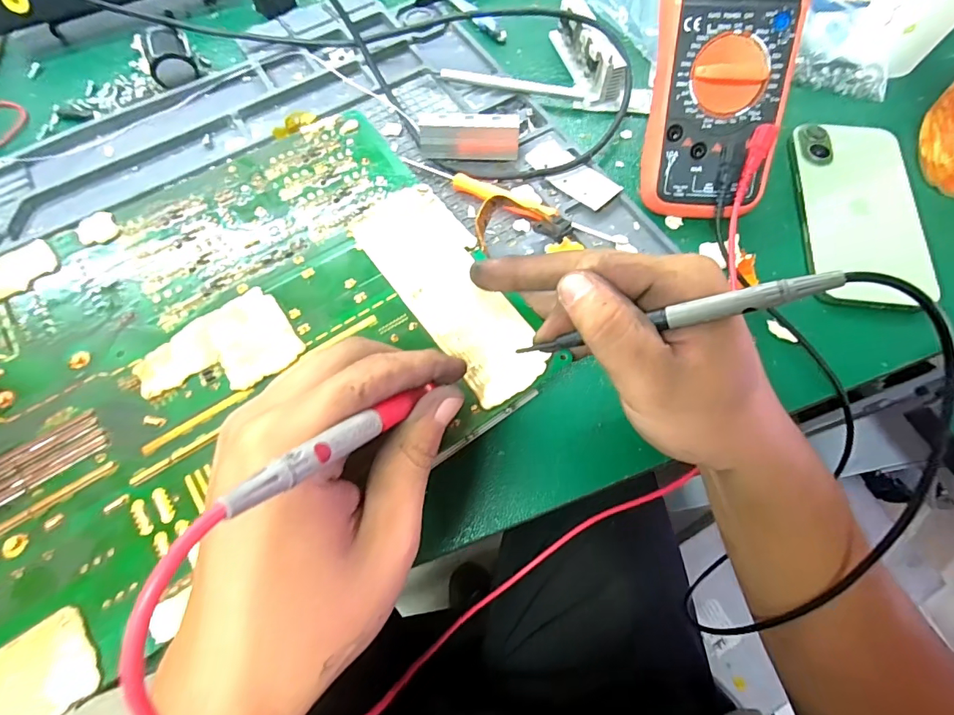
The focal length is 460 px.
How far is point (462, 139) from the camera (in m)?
0.323
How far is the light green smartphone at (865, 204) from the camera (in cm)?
30.7
